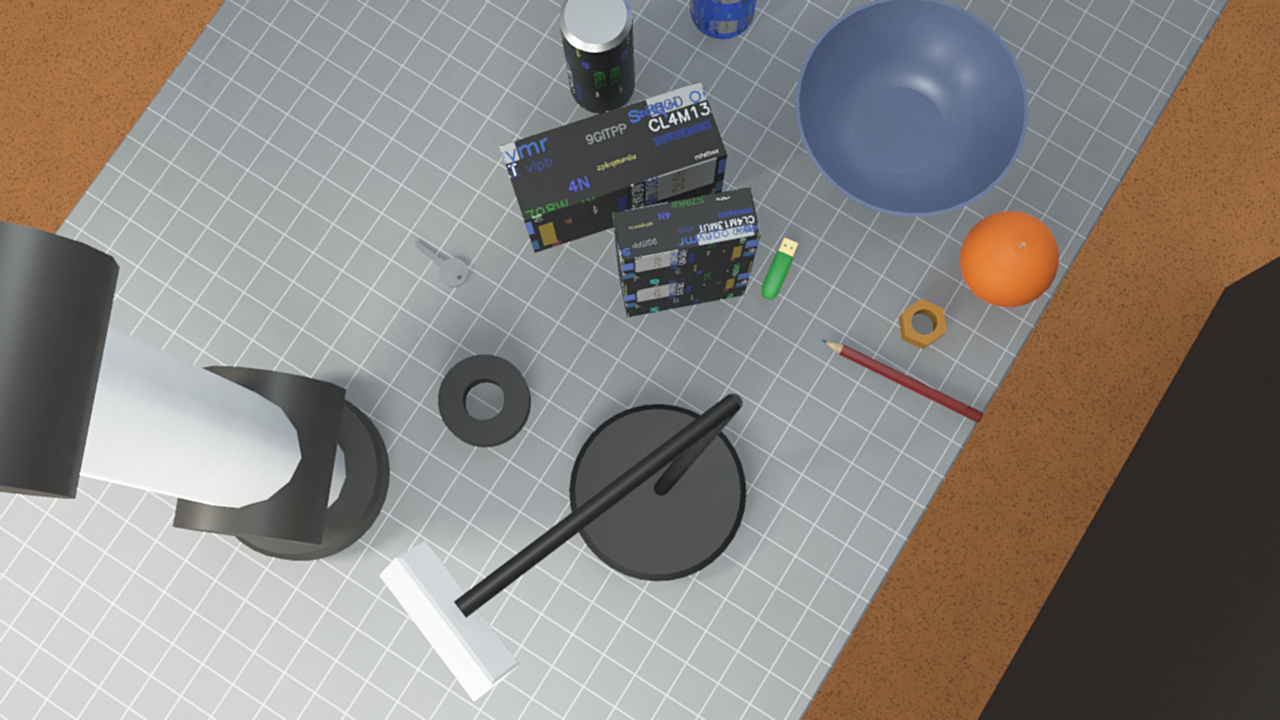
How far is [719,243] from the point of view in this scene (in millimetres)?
927

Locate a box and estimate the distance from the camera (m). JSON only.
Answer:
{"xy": [686, 251], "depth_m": 0.931}

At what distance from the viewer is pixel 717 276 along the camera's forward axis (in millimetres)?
1019

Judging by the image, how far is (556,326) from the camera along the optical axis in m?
1.097

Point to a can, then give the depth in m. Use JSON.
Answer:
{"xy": [598, 52], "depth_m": 1.002}

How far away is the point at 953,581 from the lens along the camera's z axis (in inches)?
77.09

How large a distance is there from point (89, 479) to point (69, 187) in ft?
3.740

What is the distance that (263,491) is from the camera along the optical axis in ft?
2.924

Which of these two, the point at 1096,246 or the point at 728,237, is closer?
the point at 728,237

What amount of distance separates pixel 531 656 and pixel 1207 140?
148.3 cm

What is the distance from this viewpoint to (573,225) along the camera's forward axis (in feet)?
3.507

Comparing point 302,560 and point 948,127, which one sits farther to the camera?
point 948,127

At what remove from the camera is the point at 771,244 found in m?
1.108

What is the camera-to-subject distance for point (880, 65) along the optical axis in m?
1.123

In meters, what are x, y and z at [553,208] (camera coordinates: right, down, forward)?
(-0.063, -0.111, 1.018)

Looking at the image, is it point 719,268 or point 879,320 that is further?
point 879,320

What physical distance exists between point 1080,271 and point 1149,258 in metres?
0.104

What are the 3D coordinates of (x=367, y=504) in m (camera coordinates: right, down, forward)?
(-0.203, 0.108, 1.038)

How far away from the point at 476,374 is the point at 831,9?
41.7 cm
